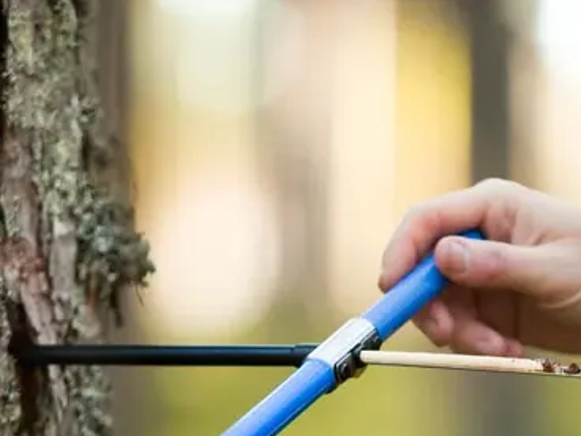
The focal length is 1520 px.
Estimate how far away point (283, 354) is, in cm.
88.7
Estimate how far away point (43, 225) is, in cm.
96.3
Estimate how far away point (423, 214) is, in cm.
104.1
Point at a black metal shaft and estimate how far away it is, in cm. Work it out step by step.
Position in the image: (166, 356)
Opposite edges: (14, 356), (308, 353)
Span in the image = √((308 - 14)² + (356 - 353)²) = 294 px
Real span ≈ 17.3 cm
Depth = focal length × real span / span in the image = 1520 × 17.3 / 294 = 89.4 cm
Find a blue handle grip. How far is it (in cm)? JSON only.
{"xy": [313, 376], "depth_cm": 84.9}
